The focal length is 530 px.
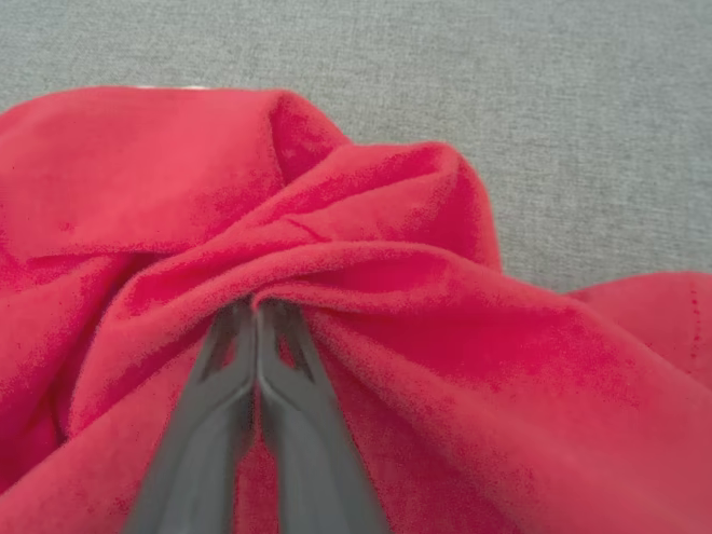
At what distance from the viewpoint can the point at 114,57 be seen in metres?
0.206

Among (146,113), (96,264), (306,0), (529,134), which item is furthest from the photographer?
(306,0)

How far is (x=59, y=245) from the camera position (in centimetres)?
10.9

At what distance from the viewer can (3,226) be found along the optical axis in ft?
0.363

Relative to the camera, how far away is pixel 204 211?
0.115m

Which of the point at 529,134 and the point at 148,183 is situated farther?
the point at 529,134

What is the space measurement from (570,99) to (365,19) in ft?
0.271

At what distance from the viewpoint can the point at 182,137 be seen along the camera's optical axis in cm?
12.9

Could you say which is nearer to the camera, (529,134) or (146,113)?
(146,113)

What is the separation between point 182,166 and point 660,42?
7.09 inches

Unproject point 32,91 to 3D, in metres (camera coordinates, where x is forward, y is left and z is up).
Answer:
(0.198, 0.131, 0.072)

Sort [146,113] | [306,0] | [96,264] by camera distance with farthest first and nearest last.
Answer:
[306,0] → [146,113] → [96,264]

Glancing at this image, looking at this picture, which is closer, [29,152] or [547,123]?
[29,152]

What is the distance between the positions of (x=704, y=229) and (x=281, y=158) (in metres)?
0.128

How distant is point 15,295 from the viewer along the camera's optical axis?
0.360 ft

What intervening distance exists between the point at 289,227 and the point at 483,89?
0.382 ft

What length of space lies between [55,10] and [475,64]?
18.4cm

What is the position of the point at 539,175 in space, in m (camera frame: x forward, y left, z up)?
(0.179, -0.058, 0.029)

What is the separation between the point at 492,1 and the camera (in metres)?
0.217

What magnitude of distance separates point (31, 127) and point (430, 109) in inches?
5.05

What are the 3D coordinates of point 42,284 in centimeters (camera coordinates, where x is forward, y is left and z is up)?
(11.1, 7.2, -0.4)

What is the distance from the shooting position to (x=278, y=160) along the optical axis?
0.134 metres

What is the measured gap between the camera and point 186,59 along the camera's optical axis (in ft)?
0.671
